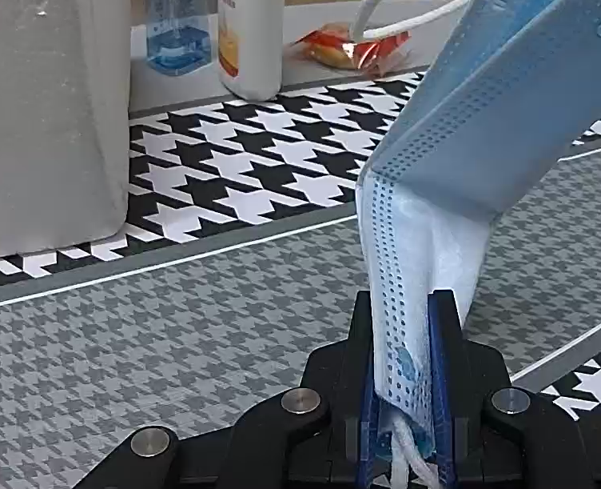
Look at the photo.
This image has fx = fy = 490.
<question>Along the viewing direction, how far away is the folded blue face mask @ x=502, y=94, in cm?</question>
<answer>Its depth is about 10.5 cm.</answer>
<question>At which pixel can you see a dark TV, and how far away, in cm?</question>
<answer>I can't see the dark TV here.</answer>
